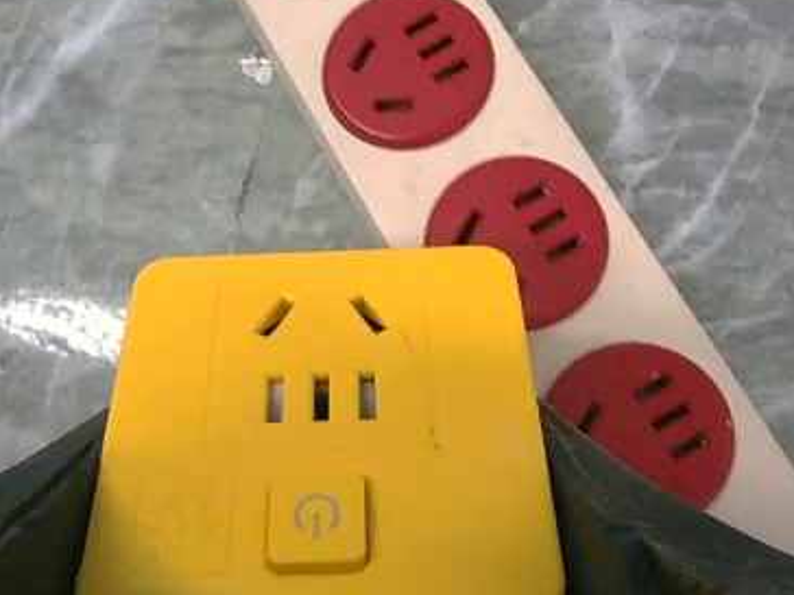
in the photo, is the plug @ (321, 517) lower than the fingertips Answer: yes
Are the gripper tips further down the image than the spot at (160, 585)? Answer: no
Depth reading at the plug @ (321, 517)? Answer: 106 mm
